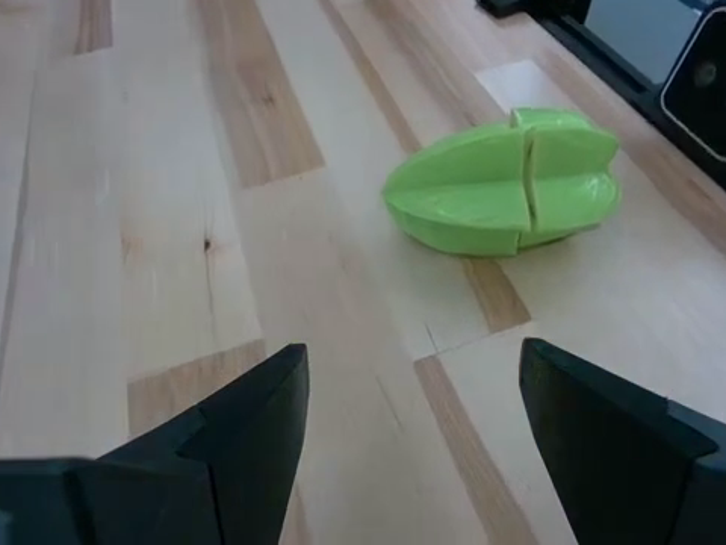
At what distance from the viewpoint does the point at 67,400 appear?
162mm

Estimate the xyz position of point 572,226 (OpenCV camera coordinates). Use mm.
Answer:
(68, -15, 159)

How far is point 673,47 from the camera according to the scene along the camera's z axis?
0.26 metres

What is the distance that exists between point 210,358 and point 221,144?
0.370 feet

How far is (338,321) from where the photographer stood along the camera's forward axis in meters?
0.17

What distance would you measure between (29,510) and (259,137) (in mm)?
217

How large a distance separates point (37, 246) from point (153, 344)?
0.08m

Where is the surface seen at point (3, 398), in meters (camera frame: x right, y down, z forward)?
(-0.121, 0.042, 0.164)

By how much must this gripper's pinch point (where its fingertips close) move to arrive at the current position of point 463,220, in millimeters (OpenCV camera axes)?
(22, -38, 53)

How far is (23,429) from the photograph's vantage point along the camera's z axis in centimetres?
15.7

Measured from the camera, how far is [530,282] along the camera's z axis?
17.7cm

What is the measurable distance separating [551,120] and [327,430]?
0.12 meters

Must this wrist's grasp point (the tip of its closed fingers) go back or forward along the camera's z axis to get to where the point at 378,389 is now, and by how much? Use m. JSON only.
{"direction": "forward", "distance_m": 0.048}

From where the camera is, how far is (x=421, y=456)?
0.14 metres

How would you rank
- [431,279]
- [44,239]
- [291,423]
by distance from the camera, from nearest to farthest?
[291,423] < [431,279] < [44,239]

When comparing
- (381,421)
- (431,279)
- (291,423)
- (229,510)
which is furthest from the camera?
(431,279)

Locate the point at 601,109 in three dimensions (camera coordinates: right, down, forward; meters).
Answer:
(0.113, -0.077, 0.232)

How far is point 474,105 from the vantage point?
240 millimetres

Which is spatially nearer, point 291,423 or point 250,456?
point 250,456

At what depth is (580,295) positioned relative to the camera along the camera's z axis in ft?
0.57

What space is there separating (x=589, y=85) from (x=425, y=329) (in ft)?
0.54

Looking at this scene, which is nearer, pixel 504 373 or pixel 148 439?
pixel 148 439

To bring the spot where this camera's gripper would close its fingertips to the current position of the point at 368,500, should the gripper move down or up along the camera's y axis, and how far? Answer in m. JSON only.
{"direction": "down", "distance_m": 0.045}

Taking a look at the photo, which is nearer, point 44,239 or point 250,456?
point 250,456

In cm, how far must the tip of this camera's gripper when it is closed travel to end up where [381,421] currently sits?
5.0

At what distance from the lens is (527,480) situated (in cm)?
13.9
